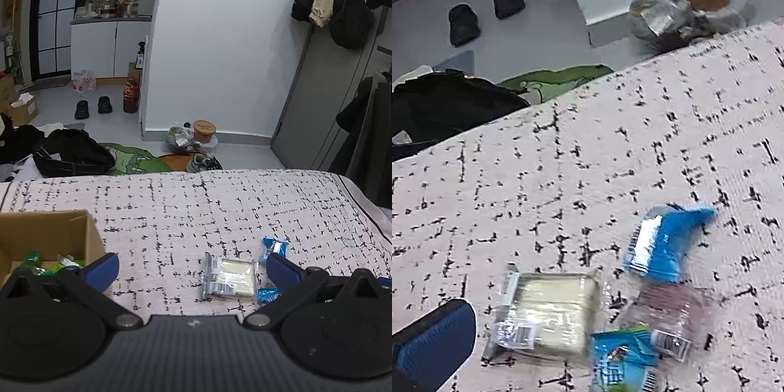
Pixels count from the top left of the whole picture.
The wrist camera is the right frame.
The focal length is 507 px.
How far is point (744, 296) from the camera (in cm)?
28.3
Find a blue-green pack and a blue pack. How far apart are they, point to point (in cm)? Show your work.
Blue-green pack: at (619, 379), depth ≈ 25.2 cm
Blue pack: at (666, 241), depth ≈ 29.6 cm
Offset across the image ≈ 7.4 cm
Depth offset = 29.6 − 25.2 = 4.4 cm
Straight-line distance = √(offset across the image² + depth offset²) = √(7.4² + 4.4²) = 8.6 cm
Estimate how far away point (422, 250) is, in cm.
40.9
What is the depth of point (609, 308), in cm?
31.1
